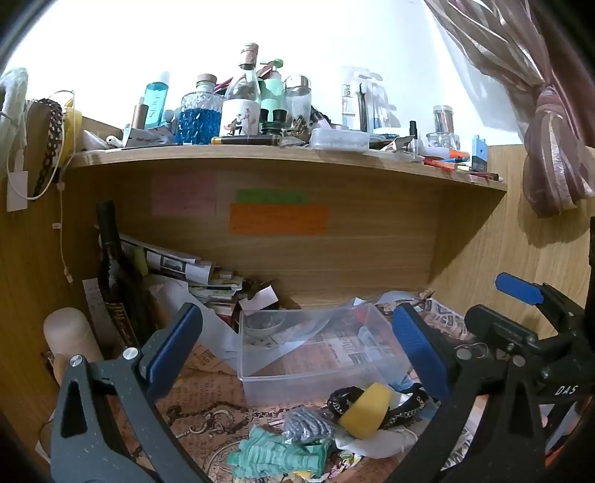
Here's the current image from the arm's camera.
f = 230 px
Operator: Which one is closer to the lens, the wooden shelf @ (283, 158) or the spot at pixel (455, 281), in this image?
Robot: wooden shelf @ (283, 158)
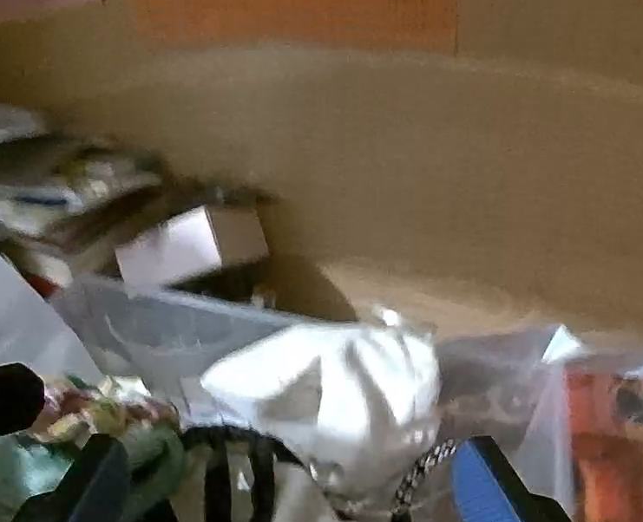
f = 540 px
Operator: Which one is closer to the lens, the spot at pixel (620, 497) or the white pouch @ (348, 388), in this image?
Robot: white pouch @ (348, 388)
